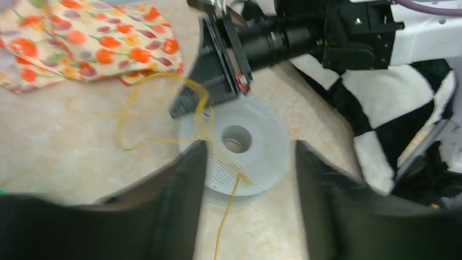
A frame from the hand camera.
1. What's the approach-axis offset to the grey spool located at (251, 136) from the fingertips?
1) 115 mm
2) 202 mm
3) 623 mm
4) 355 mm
2
